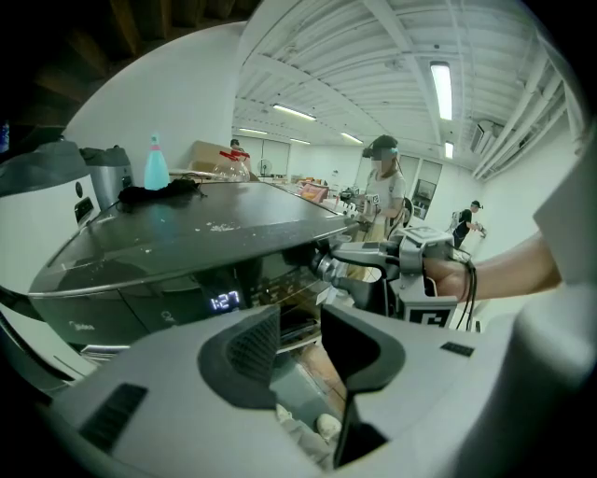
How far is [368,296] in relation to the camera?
0.187 meters

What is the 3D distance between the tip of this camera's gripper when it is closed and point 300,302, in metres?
0.153

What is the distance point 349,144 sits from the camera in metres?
4.736

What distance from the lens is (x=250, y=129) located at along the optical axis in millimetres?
4676

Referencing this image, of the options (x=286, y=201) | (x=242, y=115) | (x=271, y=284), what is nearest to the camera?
(x=271, y=284)

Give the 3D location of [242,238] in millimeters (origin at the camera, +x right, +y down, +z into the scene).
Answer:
(-73, 2, 172)

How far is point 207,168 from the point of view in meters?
1.007

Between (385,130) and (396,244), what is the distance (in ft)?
15.977

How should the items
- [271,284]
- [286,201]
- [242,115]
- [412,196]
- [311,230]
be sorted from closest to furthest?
1. [271,284]
2. [311,230]
3. [286,201]
4. [242,115]
5. [412,196]

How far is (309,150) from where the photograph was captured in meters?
5.273

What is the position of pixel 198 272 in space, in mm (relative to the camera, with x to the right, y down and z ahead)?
(-96, 33, 114)

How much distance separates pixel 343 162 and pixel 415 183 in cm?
282.9

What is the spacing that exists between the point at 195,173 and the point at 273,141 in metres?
5.925

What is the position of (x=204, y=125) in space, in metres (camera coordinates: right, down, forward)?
(-0.887, -1.033, 0.954)

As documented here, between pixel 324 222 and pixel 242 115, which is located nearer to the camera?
pixel 324 222

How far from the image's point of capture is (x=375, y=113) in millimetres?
2438

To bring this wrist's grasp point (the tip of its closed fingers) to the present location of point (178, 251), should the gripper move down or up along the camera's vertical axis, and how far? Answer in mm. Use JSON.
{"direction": "up", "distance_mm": 37}

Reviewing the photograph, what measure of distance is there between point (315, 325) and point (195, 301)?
248 millimetres

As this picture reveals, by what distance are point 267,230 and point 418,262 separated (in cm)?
20.5

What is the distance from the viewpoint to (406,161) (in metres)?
4.172

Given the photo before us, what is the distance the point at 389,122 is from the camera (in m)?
2.638

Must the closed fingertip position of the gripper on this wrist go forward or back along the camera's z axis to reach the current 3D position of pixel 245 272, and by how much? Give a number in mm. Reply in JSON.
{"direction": "forward", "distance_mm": 38}

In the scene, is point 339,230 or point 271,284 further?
point 339,230

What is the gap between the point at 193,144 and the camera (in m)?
0.972

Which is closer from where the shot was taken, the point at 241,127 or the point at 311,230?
the point at 311,230

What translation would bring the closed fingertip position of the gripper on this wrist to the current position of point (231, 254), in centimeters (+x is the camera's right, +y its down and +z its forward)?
(-8.1, -3.4, 3.1)

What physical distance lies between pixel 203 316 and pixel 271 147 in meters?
6.642
